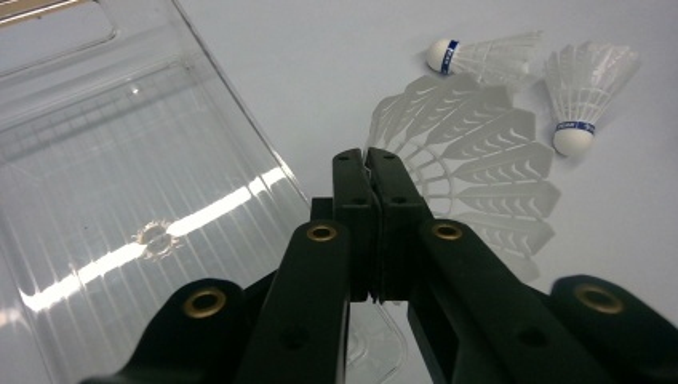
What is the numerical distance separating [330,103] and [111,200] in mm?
168

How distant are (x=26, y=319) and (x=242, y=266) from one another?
4.69 inches

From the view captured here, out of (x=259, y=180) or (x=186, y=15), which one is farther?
(x=186, y=15)

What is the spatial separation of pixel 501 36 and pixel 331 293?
1.165 feet

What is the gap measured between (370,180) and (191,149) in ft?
0.593

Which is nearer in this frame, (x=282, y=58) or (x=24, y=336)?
(x=24, y=336)

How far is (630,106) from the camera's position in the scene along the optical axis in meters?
0.317

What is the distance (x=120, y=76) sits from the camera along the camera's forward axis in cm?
26.0

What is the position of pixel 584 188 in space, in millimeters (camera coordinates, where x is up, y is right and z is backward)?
(3, 195, -275)

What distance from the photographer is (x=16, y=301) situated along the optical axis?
0.195 metres

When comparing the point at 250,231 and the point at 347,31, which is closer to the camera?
the point at 250,231

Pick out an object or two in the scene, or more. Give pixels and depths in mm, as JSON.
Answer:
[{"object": "feathered shuttlecock", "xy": [470, 168], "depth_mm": 154}]

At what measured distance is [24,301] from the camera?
0.196 metres

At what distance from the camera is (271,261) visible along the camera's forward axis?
0.221 m

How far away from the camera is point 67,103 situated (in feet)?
0.805

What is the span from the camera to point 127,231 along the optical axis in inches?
8.55

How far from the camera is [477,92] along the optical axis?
0.150 metres

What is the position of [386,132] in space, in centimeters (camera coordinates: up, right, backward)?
(2.7, 2.1, -15.8)
